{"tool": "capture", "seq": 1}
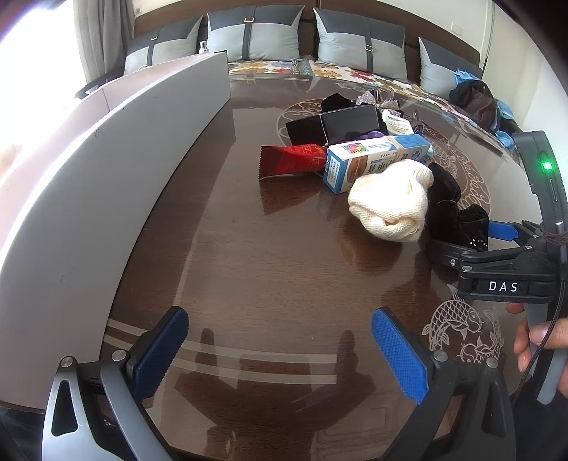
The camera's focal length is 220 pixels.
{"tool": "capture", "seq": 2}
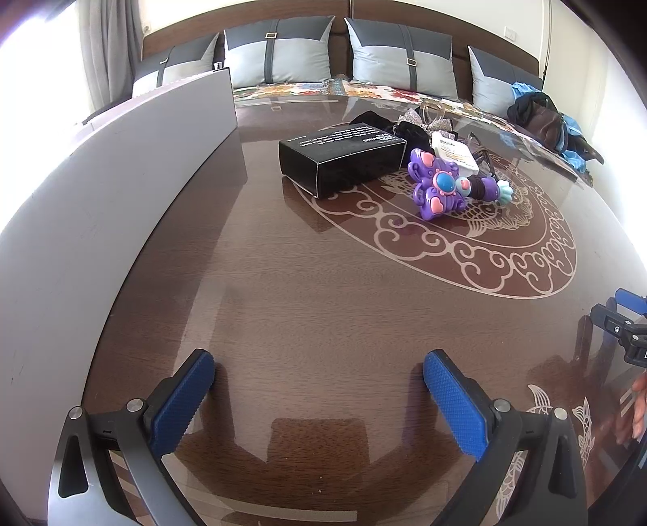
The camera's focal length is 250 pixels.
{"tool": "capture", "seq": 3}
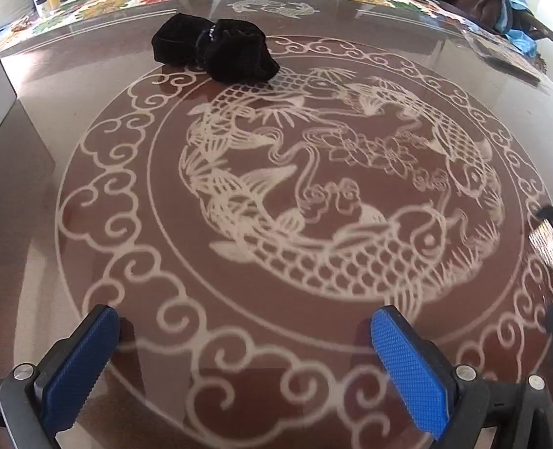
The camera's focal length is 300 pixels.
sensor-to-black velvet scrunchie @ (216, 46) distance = 0.17 m.
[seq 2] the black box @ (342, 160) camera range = 0.17 m.
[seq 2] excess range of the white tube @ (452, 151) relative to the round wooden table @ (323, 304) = 0.10 m.
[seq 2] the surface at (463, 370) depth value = 0.11 m.
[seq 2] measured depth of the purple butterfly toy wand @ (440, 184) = 0.16 m.
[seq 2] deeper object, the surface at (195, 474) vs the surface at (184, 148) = The surface at (184, 148).
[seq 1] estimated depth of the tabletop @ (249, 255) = 0.16 m.
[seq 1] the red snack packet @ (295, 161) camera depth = 0.18 m.
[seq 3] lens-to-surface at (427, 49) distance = 0.29 m.
